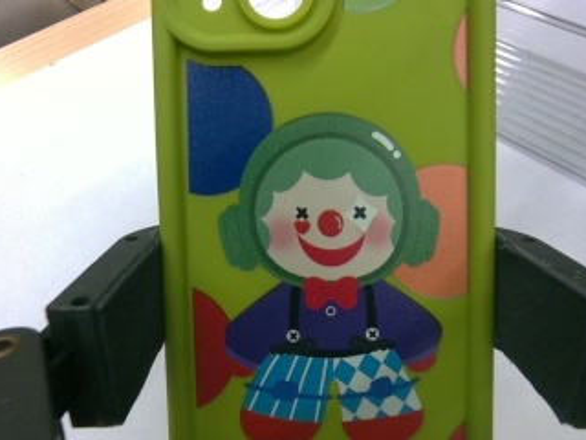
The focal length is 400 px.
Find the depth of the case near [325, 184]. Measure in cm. 8.0
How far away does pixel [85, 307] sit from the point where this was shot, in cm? 6.0
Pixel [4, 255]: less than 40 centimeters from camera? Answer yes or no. Yes
